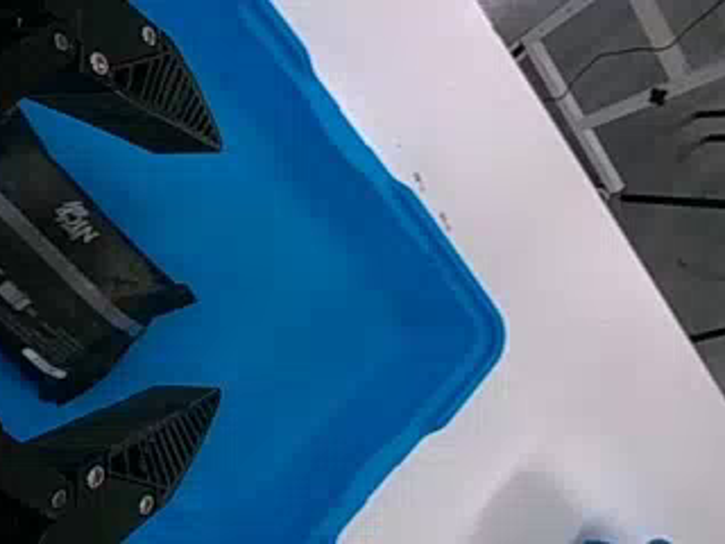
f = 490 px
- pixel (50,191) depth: 26 centimeters
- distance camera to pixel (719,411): 48 centimeters
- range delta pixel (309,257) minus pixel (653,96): -72 centimeters
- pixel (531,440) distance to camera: 40 centimeters
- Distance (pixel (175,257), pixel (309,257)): 8 centimeters
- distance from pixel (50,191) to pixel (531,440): 37 centimeters
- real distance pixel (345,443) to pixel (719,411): 42 centimeters
